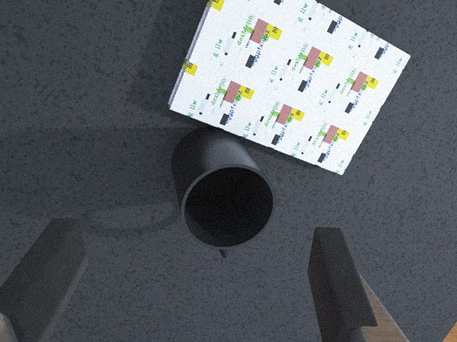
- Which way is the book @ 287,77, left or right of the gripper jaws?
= right
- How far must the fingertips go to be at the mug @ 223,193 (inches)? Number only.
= 13
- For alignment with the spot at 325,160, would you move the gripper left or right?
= right
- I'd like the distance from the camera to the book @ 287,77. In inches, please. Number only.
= 15
